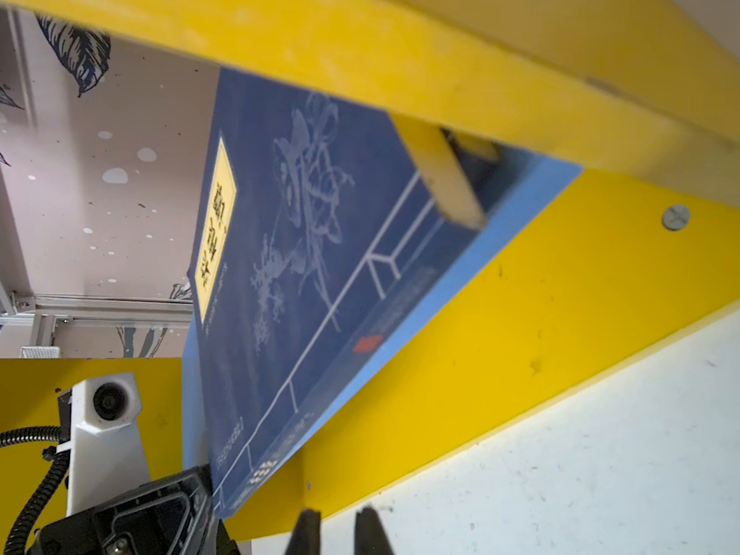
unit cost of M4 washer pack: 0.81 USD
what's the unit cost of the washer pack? The washer pack costs 0.81 USD per unit.
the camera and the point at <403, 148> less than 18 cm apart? yes
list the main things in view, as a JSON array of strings ["navy book", "yellow shelf", "screw", "white camera", "black cables", "leaf-patterned backdrop", "white surface"]
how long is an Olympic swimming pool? An Olympic swimming pool is 50 metres long.
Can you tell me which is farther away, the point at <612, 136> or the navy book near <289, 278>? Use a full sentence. As for the point at <612, 136> and the navy book near <289, 278>, the farther away is the navy book near <289, 278>.
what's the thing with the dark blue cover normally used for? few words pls Reading
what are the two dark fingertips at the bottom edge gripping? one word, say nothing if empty Nothing
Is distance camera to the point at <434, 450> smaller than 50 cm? yes
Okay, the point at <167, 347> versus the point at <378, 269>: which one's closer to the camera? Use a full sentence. In this photo, of the point at <167, 347> and the point at <378, 269>, the one closer to the camera is the point at <378, 269>.
